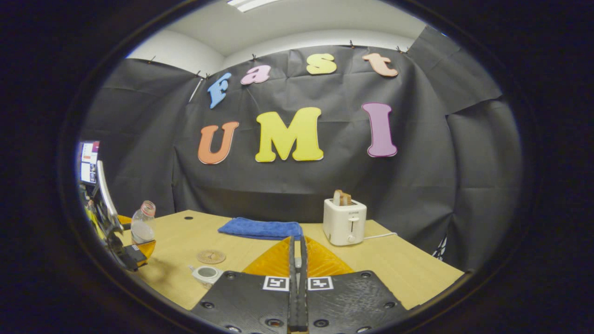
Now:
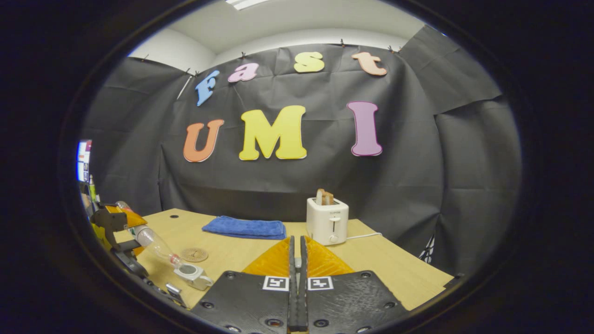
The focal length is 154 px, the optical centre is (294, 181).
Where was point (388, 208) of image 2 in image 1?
[403, 209]
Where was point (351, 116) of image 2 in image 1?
[366, 118]
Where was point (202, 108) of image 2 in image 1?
[216, 110]
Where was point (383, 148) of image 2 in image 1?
[398, 148]
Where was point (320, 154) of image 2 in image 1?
[337, 156]
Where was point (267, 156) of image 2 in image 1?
[283, 157]
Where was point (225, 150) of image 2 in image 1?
[241, 151]
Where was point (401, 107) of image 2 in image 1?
[413, 108]
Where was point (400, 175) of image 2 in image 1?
[414, 175]
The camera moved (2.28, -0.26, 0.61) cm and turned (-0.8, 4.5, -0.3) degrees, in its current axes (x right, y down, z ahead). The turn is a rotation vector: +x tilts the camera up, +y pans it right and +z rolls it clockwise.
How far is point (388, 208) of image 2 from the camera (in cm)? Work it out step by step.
Match in image 1: (403, 209)
Lens distortion: too large to triangulate
Depth ≈ 58.1 cm
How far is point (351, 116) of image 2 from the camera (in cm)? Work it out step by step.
Match in image 1: (366, 118)
Lens distortion: too large to triangulate
Depth ≈ 58.0 cm
